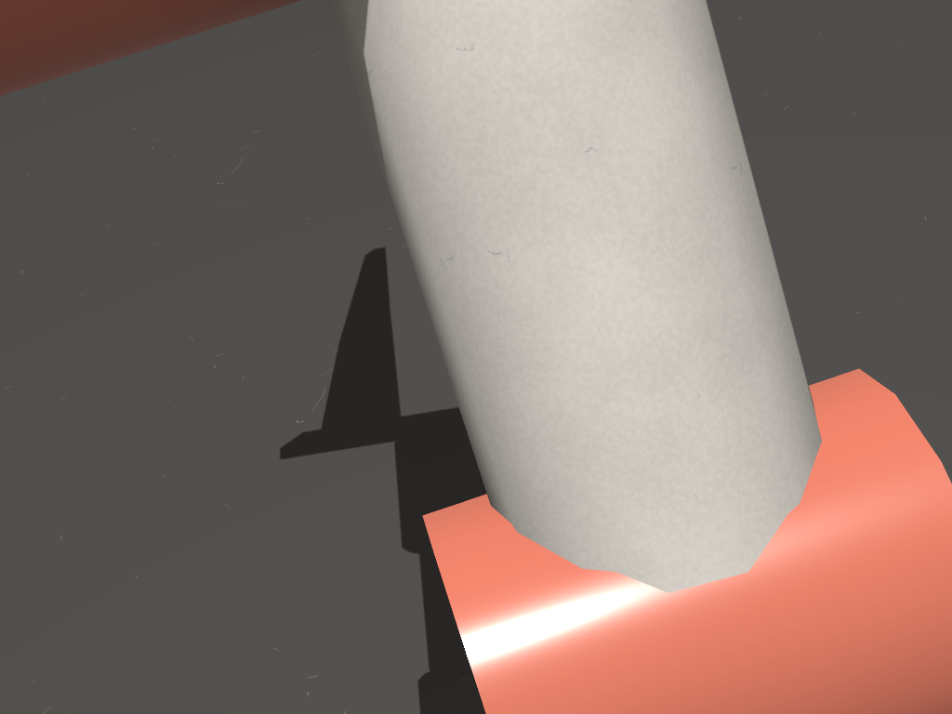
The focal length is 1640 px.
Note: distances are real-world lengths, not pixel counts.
(1) distance point <474, 700> and point <886, 560>
Solution: 29.5 cm.
(2) What distance is point <490, 67> from the camera at?
Solution: 21.8 cm.
(3) Point <371, 606>: less than 40 cm from camera? Write 1 for yes and 0 for no.
Solution: 0
(4) Does point <941, 451> appear deeper in the image than point <678, 659>? Write 1 for yes and 0 for no.
Solution: 1
(5) In terms of depth, which comes first from the camera: point <474, 700> or point <886, 560>?
Solution: Point <886, 560>.
(6) What is the depth value of point <200, 217>?
Solution: 74.0 cm.
